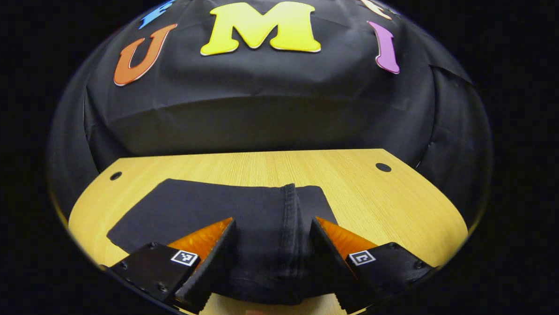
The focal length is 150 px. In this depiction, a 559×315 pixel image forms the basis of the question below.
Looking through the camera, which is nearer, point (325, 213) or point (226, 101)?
point (325, 213)

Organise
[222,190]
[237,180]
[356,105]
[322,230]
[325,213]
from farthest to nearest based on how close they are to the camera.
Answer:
[356,105] > [237,180] > [222,190] > [325,213] > [322,230]

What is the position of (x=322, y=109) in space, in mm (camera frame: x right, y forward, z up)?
(129, 420, 165)

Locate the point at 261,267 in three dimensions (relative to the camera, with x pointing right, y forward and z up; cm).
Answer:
(-1.9, 12.0, -13.5)

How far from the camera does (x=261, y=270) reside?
0.117 meters

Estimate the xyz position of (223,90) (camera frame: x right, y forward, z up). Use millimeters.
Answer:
(-148, 345, 204)

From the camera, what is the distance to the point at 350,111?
0.435m

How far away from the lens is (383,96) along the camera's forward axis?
41.3 centimetres

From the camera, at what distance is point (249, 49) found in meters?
0.303

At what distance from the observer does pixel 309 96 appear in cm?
39.2

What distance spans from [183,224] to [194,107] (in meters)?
0.351

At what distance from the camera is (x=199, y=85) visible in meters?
0.329

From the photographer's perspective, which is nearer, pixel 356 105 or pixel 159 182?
pixel 159 182

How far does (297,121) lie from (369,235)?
0.376 m

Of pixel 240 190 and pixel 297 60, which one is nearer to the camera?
pixel 240 190

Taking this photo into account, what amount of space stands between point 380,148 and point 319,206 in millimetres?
475

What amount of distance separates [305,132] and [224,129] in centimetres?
24.4

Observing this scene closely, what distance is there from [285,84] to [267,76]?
55 millimetres

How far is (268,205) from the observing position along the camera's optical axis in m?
0.225

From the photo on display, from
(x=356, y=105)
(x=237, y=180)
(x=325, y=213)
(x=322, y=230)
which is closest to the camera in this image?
(x=322, y=230)

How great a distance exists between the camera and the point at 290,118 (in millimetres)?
424

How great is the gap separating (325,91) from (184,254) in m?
0.478

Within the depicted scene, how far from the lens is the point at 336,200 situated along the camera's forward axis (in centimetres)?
25.0
